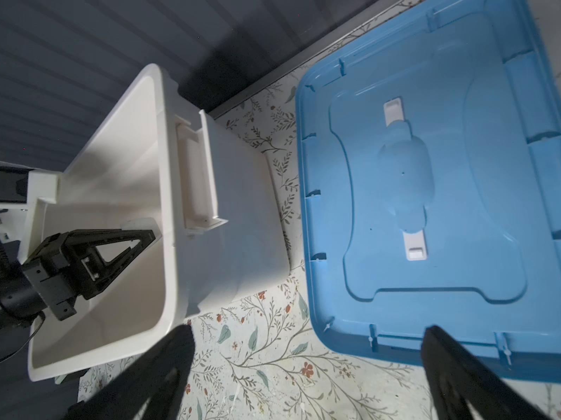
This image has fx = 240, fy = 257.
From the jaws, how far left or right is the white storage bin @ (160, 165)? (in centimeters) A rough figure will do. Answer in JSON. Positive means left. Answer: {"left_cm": 11}
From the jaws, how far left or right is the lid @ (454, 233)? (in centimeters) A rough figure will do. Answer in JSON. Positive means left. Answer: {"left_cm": -14}
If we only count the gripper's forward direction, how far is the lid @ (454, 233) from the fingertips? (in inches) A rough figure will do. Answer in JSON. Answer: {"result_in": 5}
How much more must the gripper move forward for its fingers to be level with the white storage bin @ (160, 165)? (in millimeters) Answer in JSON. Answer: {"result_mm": 120}
